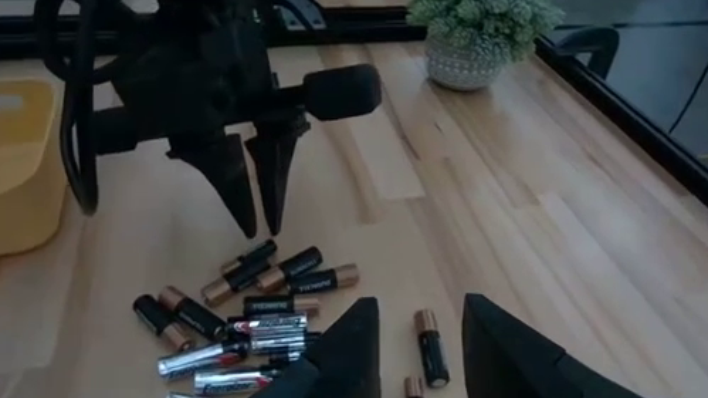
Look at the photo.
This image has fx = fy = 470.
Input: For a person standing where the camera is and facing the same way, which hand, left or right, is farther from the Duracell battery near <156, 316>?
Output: Right
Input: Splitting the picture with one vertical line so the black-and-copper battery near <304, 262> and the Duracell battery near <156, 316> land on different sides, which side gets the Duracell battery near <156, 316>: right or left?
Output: Left
